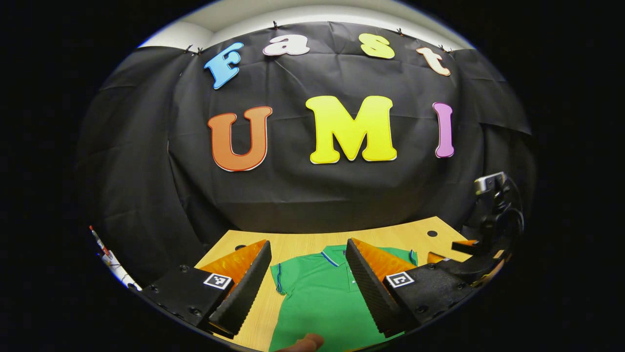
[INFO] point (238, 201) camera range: 24 in
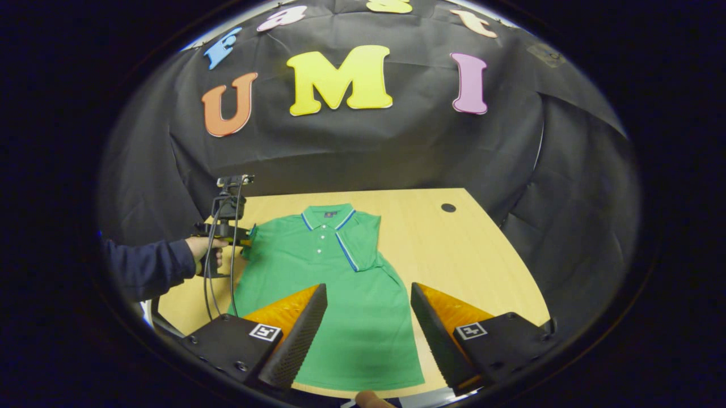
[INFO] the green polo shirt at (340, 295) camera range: 13 in
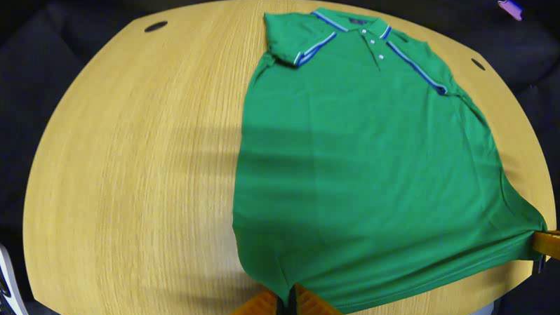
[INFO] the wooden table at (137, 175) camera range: 8 in
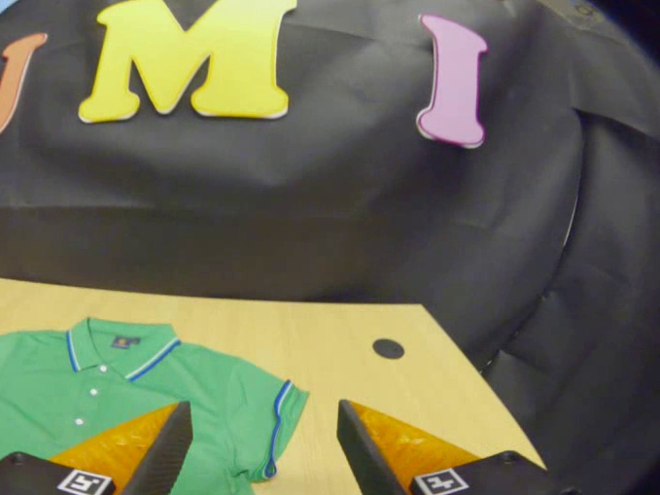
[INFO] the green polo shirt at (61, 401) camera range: 9 in
